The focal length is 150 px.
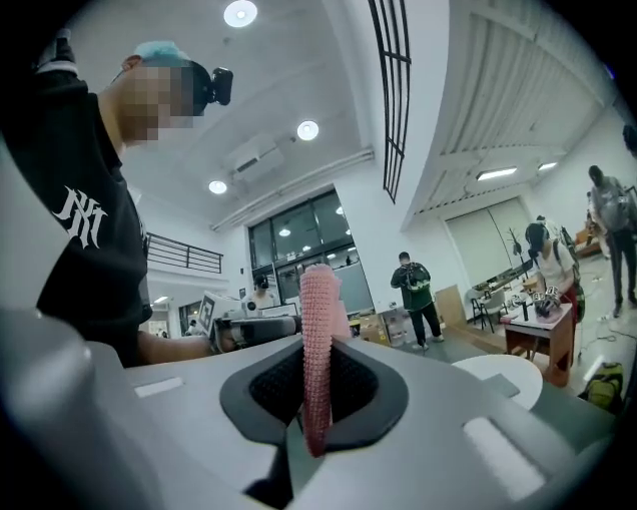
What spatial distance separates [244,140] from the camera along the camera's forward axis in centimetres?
359.2

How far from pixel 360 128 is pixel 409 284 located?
13.682 feet

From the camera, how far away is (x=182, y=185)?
390.0 centimetres

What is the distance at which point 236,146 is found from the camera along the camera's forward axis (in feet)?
12.046

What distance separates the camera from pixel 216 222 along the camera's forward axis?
5.552 m

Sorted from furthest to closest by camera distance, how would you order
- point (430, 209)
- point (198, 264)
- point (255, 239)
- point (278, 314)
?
point (255, 239) → point (198, 264) → point (430, 209) → point (278, 314)

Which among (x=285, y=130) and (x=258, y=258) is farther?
(x=258, y=258)

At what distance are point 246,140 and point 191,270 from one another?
4.276 m

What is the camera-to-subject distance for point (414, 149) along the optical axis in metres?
1.672

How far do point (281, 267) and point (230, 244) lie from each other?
8.233 feet

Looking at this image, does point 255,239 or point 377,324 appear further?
point 255,239

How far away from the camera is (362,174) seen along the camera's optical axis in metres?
4.468

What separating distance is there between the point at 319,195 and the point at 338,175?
0.975m

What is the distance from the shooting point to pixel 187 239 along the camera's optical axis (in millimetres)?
4186

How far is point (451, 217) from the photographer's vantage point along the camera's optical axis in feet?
11.077

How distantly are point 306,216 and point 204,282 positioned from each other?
415.8cm

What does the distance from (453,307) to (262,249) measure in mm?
6229

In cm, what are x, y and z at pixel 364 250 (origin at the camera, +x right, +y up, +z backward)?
(123.0, 10.8, -397.6)

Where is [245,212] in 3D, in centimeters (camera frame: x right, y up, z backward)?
(-273.9, 159.4, -526.7)

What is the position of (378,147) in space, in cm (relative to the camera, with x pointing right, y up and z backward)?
(165.8, 297.8, -352.5)

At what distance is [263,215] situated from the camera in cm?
545.2

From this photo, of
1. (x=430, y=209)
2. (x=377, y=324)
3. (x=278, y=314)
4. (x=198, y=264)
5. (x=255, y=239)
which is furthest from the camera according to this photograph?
(x=255, y=239)

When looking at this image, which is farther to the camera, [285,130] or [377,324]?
[285,130]
